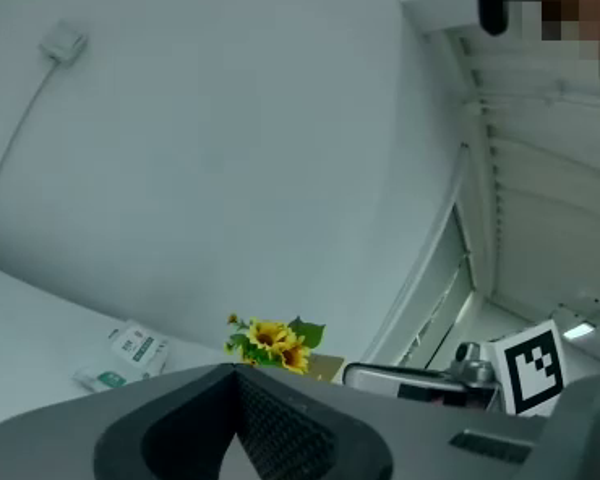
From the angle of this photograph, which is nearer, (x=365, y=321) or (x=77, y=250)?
(x=77, y=250)

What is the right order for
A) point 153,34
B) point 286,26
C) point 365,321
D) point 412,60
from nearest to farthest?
point 153,34
point 286,26
point 412,60
point 365,321

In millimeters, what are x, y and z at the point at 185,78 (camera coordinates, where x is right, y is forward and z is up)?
(-251, 488, 399)

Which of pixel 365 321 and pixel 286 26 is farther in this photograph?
pixel 365 321

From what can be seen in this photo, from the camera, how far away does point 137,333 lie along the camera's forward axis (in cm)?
34.0

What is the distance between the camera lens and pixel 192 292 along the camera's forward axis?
0.65 meters

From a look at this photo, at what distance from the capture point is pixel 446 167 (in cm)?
158.8

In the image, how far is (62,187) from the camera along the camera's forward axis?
1.200 feet

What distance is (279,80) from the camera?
25.67 inches

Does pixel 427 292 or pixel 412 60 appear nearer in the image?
pixel 412 60

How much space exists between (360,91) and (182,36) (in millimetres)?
656

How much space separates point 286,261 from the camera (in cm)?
85.9

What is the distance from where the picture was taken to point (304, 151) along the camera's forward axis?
30.61 inches

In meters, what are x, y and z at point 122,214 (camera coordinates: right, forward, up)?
(-0.411, 0.473, 0.065)

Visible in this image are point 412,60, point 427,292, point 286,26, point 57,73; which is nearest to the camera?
point 57,73

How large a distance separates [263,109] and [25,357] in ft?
2.51

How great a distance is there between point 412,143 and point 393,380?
4.147ft

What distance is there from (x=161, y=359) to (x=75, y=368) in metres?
0.14

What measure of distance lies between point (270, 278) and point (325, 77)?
2.296 feet

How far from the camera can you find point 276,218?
2.555ft

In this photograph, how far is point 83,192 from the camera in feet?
1.31

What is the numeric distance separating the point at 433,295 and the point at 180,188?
2.87 m

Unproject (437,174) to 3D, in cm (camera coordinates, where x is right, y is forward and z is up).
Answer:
(85.8, 149.8, 39.9)
